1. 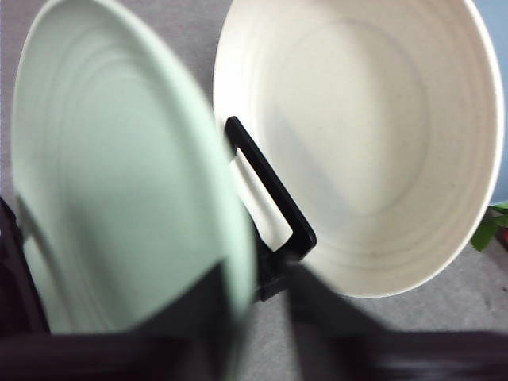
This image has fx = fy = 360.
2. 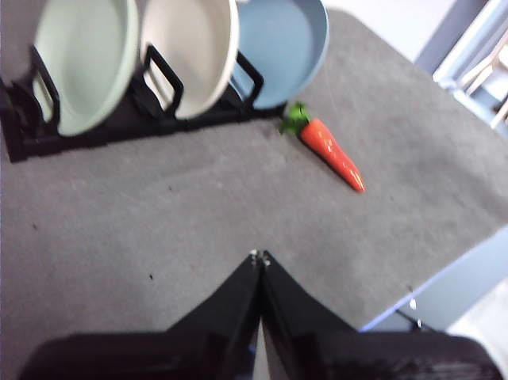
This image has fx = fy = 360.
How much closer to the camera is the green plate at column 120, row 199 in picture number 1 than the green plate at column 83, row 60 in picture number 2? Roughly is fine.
253 millimeters

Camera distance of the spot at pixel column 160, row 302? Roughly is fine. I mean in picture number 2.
347 millimeters

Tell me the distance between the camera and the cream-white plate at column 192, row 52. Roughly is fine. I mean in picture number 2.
491 millimeters

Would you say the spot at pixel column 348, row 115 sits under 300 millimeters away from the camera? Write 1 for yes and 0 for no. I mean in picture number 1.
1

